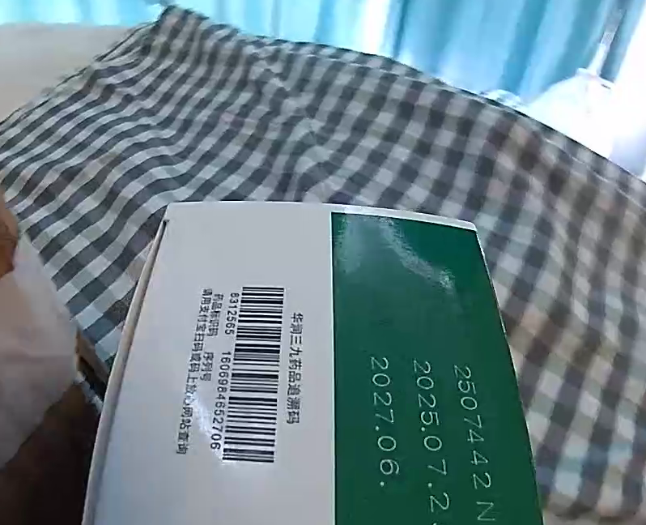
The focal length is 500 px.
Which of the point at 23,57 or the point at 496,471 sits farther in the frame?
the point at 23,57

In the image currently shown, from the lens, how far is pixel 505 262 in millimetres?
209

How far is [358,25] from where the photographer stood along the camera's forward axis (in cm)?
175.6

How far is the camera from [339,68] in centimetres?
30.3

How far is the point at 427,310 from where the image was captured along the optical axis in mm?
101

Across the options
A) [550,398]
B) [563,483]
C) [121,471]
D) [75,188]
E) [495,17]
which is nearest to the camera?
[121,471]

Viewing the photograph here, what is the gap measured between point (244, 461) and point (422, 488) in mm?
30

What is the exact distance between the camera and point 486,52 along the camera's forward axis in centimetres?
178.3

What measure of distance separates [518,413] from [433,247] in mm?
43

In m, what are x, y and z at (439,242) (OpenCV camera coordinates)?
(0.027, -0.005, 0.115)

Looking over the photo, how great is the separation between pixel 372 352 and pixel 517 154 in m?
0.193

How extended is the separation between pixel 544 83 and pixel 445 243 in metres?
1.945

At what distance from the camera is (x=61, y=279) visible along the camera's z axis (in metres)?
0.201

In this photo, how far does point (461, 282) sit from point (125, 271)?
15.1cm

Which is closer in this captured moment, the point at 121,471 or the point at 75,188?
the point at 121,471

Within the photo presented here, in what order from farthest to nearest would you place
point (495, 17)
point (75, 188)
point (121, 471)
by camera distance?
point (495, 17) → point (75, 188) → point (121, 471)

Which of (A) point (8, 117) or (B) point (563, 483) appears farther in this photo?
(A) point (8, 117)

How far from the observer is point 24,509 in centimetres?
7.2

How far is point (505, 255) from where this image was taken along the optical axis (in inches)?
8.34

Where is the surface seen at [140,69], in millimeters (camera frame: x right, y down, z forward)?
(-131, -149, 335)

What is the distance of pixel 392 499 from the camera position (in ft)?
0.239

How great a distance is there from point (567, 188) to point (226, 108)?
19.6 cm

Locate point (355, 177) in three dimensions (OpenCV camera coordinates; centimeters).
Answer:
(1.6, -4.3, 24.6)
